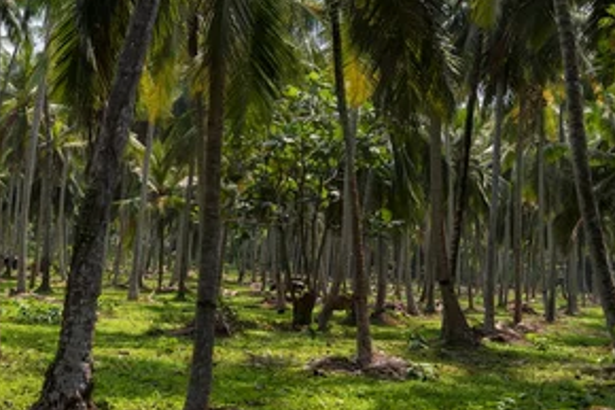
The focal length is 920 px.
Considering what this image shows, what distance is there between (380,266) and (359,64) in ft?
33.2

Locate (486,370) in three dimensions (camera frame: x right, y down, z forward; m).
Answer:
(2.98, 2.77, 16.50)

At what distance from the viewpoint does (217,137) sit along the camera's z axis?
917cm

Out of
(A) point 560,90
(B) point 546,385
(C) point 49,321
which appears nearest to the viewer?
(B) point 546,385

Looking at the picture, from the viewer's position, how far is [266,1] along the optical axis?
9.71 meters

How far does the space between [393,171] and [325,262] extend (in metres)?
19.2

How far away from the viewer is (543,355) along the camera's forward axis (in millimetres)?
19713

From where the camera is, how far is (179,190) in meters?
38.0

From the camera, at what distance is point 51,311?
20429mm

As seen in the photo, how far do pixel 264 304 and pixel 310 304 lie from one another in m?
10.4

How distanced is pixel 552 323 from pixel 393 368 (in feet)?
57.3

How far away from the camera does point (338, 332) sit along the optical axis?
2170cm

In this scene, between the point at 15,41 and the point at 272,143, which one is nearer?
the point at 272,143

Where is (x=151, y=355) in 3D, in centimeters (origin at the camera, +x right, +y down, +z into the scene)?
(-257, 247, 1514)

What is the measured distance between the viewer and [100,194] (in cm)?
630

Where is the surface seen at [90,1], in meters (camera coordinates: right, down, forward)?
(-2.14, -2.01, 8.77)

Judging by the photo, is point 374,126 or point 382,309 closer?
point 374,126

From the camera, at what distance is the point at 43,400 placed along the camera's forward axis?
6.15 meters

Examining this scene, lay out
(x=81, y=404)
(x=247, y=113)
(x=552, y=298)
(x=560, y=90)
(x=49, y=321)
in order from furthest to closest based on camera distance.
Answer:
(x=552, y=298) → (x=560, y=90) → (x=49, y=321) → (x=247, y=113) → (x=81, y=404)

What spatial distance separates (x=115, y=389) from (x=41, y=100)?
1411 cm

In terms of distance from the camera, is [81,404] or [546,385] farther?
[546,385]

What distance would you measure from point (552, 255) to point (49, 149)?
16.7m

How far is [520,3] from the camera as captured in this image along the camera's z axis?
16.6 metres
